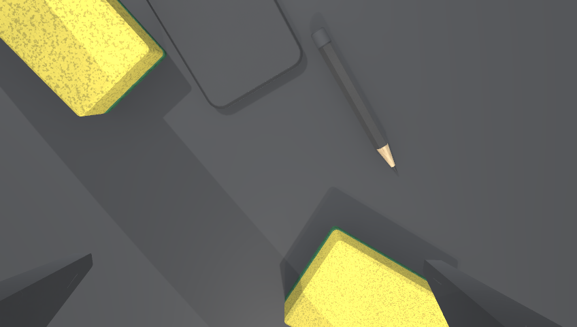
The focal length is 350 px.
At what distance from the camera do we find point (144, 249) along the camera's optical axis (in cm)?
25.9

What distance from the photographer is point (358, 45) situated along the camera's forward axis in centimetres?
22.9

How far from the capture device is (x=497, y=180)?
24.8 cm

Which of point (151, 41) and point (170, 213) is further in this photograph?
point (170, 213)

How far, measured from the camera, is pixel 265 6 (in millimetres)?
216

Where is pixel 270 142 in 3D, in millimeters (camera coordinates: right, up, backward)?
(-13, 15, -242)

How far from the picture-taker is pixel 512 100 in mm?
236

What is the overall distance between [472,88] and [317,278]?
166mm

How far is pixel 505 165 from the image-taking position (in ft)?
0.81

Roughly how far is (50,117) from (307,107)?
0.18 m

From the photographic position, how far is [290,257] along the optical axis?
260 millimetres

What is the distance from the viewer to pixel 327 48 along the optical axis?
8.66 inches

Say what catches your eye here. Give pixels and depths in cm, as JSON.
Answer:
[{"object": "sponge", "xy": [359, 289], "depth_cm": 23.4}]

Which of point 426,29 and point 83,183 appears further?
point 83,183

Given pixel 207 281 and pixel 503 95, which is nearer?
pixel 503 95

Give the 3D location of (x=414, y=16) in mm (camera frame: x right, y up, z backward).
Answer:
(82, 96, -225)

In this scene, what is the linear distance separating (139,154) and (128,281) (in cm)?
9.9

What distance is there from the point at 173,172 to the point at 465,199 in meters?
0.21
